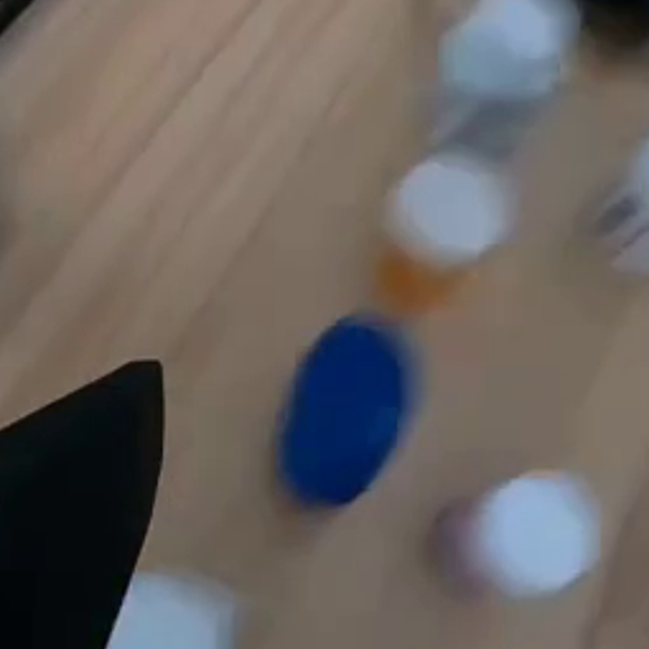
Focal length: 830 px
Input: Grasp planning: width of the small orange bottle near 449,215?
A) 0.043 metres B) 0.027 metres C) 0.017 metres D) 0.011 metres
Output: A) 0.043 metres
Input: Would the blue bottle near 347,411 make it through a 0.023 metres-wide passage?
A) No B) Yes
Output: A) No
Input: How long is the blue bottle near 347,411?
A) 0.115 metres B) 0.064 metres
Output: B) 0.064 metres
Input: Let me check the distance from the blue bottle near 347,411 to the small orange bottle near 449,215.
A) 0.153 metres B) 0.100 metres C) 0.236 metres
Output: B) 0.100 metres
